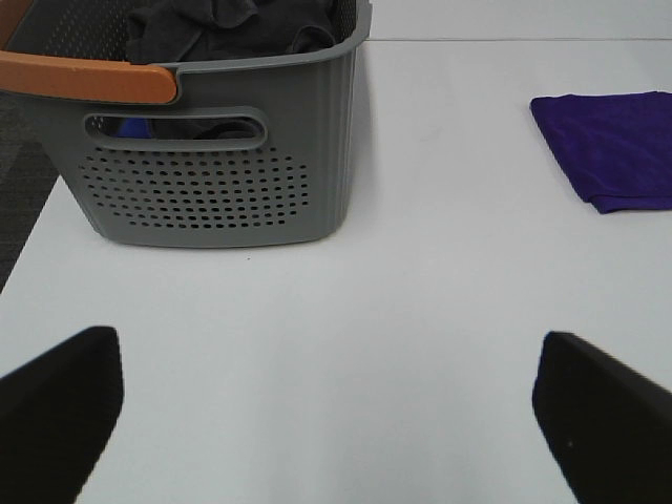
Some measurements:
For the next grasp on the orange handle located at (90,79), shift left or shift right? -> The orange handle located at (90,79) is positioned to the gripper's left.
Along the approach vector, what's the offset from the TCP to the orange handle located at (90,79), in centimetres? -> The forward distance from the fingertips along the gripper's axis to the orange handle located at (90,79) is 21.9cm.
